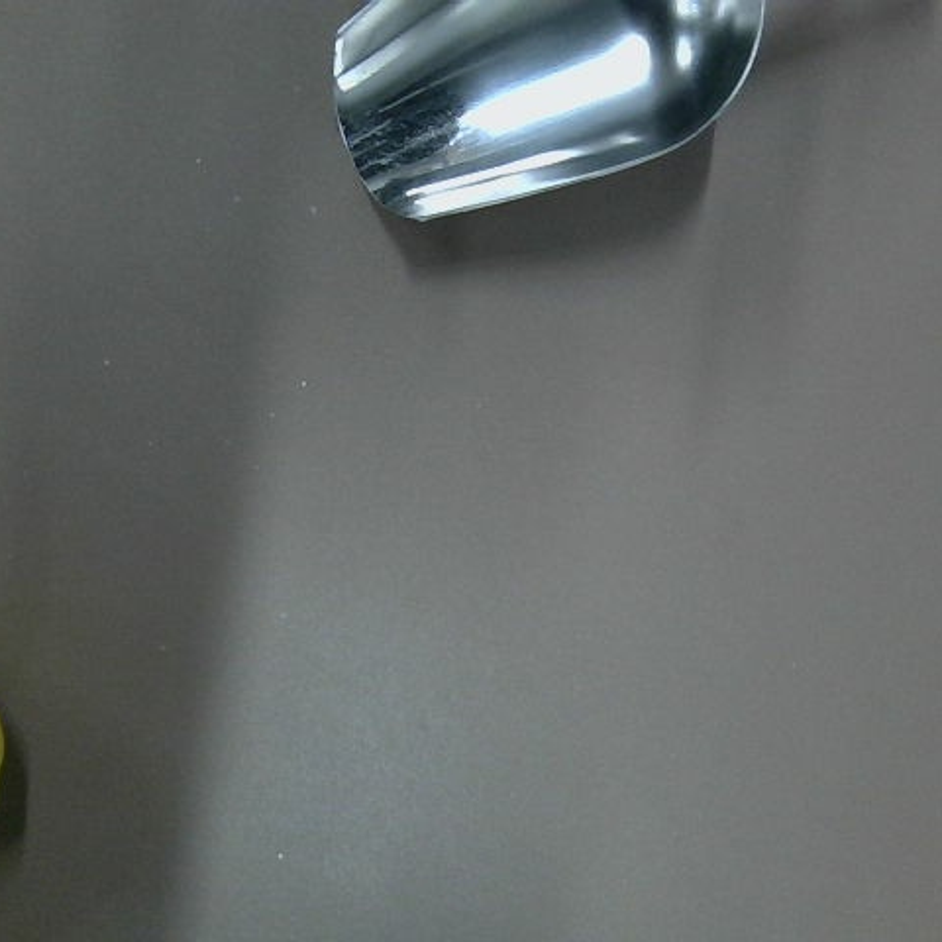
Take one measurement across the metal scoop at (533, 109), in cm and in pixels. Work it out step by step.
True span: about 13.0 cm
Edges: (338, 109), (719, 109)
Span in the image = 719 - 338 = 381 px
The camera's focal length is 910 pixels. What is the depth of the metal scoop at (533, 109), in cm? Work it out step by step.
Distance from the camera = focal length * true span / span in the image = 910 * 13.0 / 381 = 31.0 cm
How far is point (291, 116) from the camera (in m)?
0.328
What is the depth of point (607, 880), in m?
0.361
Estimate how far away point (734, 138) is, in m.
0.341
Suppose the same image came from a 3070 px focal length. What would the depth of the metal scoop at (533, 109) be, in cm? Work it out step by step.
Distance from the camera = focal length * true span / span in the image = 3070 * 13.0 / 381 = 104.8 cm
